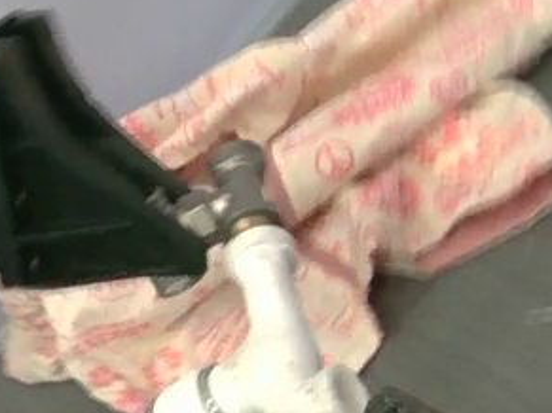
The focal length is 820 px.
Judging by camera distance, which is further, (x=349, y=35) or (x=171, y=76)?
(x=171, y=76)

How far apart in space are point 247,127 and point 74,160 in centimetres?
41.8

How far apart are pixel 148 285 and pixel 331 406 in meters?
0.43

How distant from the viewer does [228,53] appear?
952 millimetres

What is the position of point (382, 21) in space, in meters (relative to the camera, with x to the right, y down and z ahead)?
(0.082, -0.148, 0.715)

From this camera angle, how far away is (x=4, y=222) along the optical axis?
1.026 ft

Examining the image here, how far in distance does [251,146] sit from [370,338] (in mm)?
274

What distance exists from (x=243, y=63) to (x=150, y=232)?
1.328ft

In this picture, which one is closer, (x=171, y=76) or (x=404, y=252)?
(x=404, y=252)

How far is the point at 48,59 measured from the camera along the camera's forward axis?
0.34 metres

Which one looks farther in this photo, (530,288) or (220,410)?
(530,288)

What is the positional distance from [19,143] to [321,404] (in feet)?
0.49

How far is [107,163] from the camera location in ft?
1.16

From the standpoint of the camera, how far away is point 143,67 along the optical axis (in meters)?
0.90

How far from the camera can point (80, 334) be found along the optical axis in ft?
2.14

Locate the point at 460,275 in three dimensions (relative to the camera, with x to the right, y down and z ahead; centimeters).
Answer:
(12.5, 5.0, 60.0)

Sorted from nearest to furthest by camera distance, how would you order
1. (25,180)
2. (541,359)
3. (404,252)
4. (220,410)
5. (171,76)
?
(220,410), (25,180), (541,359), (404,252), (171,76)

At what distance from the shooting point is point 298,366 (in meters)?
0.26

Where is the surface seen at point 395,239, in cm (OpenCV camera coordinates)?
(8.2, 2.5, 60.6)

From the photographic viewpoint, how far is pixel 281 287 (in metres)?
0.29

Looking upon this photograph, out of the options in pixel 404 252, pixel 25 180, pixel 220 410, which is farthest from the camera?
pixel 404 252

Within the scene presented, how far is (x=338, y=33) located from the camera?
0.72 meters

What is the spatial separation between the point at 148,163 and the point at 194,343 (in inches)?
13.10
